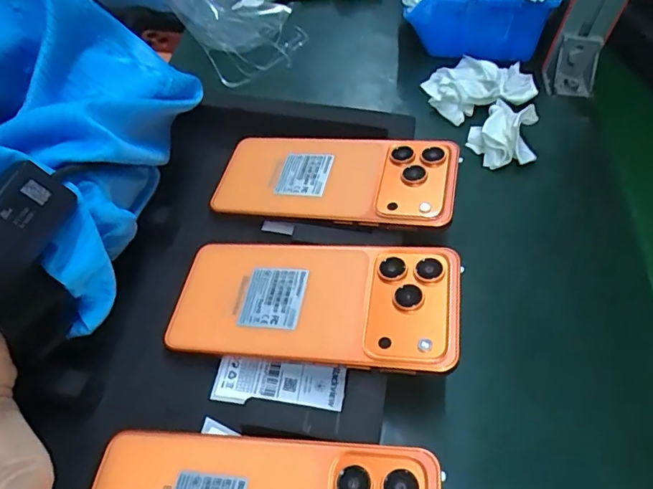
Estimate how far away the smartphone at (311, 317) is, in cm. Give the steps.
Opposite edges: (175, 304), (460, 311)
True size parallel to the image plane ~ 16.2 cm
Apparent size = sqrt((460 - 175)**2 + (311 - 304)**2) = 285 px
Focal length ~ 500 px
Depth = focal length * true size / apparent size = 500 * 16.2 / 285 = 28.4 cm
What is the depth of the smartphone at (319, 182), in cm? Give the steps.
Opposite edges: (221, 176), (456, 185)
True size parallel to the image plane ~ 16.0 cm
Apparent size = sqrt((456 - 221)**2 + (185 - 176)**2) = 235 px
Depth = focal length * true size / apparent size = 500 * 16.0 / 235 = 34.0 cm
